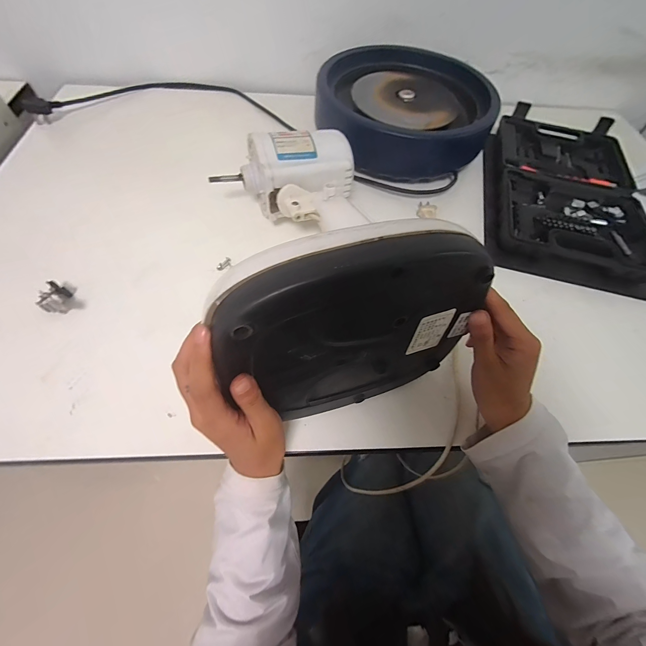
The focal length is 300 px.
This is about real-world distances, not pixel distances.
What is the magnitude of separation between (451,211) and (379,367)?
380 mm

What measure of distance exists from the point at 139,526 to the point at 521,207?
1578 mm

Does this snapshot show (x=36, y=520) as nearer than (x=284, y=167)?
No

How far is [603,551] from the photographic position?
0.25 meters

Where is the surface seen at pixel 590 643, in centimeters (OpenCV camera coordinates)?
(22.6, 27.1, 25.3)

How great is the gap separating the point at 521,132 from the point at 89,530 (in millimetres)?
1678

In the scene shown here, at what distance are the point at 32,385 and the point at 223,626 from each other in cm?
28.9

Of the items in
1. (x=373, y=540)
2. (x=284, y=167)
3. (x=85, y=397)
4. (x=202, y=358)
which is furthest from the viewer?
(x=373, y=540)

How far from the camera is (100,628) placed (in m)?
1.00

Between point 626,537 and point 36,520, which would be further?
point 36,520

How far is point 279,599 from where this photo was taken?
0.845 feet

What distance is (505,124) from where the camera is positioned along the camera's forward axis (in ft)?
1.83

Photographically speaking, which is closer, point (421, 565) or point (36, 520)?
point (421, 565)

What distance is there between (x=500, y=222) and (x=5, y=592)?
5.138ft

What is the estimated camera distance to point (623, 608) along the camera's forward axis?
24.2 cm

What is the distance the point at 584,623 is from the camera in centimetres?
25.7

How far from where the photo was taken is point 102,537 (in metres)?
1.08

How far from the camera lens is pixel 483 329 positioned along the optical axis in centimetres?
25.3

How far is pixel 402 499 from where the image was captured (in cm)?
44.6

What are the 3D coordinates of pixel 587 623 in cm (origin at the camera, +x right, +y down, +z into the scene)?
(22.6, 25.8, 25.6)

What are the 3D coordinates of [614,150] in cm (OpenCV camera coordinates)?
(52.5, -31.0, 53.9)

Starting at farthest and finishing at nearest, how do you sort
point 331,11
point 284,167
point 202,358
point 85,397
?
point 331,11 → point 284,167 → point 85,397 → point 202,358

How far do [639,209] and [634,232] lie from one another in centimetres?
5.4
